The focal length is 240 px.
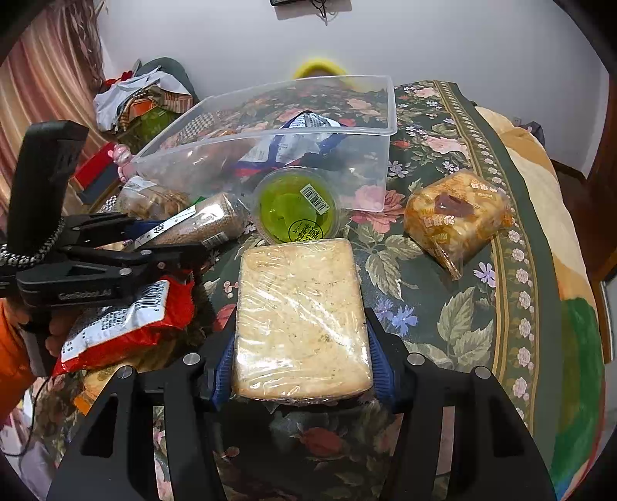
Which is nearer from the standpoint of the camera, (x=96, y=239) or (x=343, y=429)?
(x=343, y=429)

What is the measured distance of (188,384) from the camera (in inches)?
2.46

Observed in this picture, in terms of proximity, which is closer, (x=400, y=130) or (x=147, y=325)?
(x=147, y=325)

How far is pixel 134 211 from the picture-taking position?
0.591ft

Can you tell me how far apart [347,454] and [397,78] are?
1.498 meters

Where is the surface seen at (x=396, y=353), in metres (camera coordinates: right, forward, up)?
(0.035, 0.079, -0.036)

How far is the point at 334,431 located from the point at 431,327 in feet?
0.245

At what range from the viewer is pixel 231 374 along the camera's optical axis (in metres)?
0.083

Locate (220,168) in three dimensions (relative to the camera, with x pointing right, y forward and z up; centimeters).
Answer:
(-6.7, 18.0, 7.2)

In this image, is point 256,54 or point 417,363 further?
point 256,54

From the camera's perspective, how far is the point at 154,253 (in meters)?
0.132

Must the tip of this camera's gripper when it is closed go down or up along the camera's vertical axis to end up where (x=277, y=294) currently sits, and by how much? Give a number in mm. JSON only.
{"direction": "up", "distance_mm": 19}

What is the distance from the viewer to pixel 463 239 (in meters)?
0.110

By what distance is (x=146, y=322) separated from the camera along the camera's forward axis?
0.308 ft

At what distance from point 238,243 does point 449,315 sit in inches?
6.00

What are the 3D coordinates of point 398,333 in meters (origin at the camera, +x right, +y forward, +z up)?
(0.053, 0.117, -0.042)

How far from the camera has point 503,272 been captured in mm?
115

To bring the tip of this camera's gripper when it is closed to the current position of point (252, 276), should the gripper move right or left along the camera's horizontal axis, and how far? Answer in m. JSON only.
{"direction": "left", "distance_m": 0.024}

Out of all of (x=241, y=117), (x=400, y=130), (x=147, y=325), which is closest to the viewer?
(x=147, y=325)

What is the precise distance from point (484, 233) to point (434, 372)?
10.3cm

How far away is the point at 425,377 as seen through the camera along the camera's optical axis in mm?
64

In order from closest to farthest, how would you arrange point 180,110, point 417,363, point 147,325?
1. point 417,363
2. point 147,325
3. point 180,110

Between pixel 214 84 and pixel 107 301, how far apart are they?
1724 mm

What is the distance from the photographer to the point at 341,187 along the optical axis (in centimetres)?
16.4

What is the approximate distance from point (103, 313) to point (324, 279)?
122 mm

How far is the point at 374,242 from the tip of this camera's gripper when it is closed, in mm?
70

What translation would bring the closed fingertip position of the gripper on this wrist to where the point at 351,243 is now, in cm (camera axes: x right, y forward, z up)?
(3.2, 2.7, 4.4)
